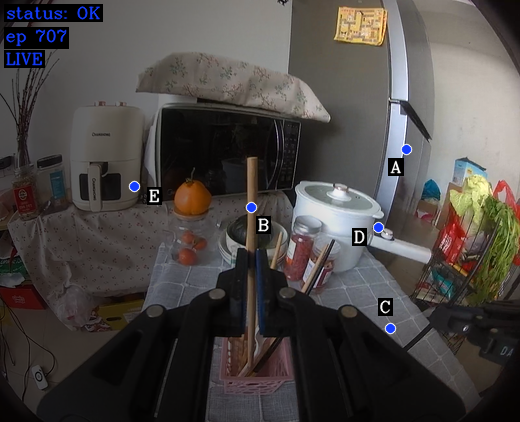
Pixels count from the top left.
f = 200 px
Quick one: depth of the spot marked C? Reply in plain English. The distance between the lens and the spot marked C is 27.6 cm.
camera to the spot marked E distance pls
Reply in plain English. The estimated depth of the spot marked E from the camera is 50.0 cm.
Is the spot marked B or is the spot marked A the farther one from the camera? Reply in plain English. Measured from the camera, the farther of the spot marked B and the spot marked A is the spot marked A.
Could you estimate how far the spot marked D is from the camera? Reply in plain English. The distance from the camera to the spot marked D comes out to 59.4 cm.
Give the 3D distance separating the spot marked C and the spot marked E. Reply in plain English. Straight-line distance, the spot marked C to the spot marked E: 72.5 cm.
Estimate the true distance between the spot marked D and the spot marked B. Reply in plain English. Going straight from the spot marked D to the spot marked B covers 64.2 cm.
